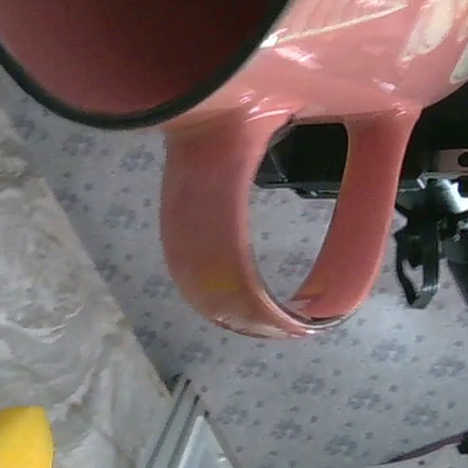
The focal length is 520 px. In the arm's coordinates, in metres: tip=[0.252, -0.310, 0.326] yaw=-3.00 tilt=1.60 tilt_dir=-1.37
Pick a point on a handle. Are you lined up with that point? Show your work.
Handle: pixel (213, 160)
Spot straight below the gripper: left of the image
Gap right in the image ≈ -0.046 m, ignoring height (the point only appears right of the landing spot because of the viewpoint)
Gap up in the image ≈ 0.006 m
Image right, in the arm's axes = (cos(yaw), sin(yaw)) = (cos(-3.00), sin(-3.00)) = (-0.990, -0.141)
Image up, in the arm's axes = (-sin(yaw), cos(yaw)) = (0.141, -0.990)
Move = gap right × image right + gap up × image up = -0.046 × (-0.990, -0.141) + 0.006 × (0.141, -0.990) = (0.046, 0.001) m
Goal = tip + move = (0.252, -0.310) + (0.046, 0.001) = (0.298, -0.309) m
Distance to move = √(0.046² + 0.001²) = 0.046 m
Lined up (within 0.02 m)? 0.046 ≥ 0.02, so no
